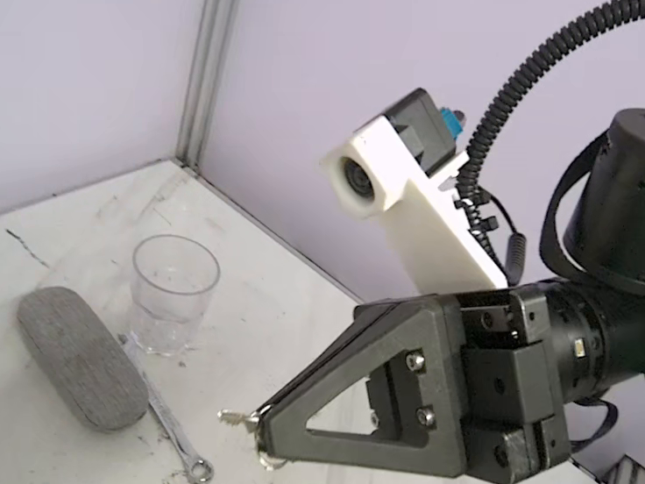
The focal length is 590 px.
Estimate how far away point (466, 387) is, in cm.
23.8
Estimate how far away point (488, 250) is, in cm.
24.0
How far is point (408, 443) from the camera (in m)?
0.23
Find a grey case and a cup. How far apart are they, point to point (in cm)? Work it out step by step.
Grey case: at (81, 358), depth ~ 52.2 cm
Cup: at (174, 266), depth ~ 59.7 cm
Gap across the image ~ 10.2 cm
Depth gap = 59.7 - 52.2 = 7.5 cm
Total distance = sqrt(gap across the image**2 + depth gap**2) = sqrt(10.2**2 + 7.5**2) = 12.7 cm
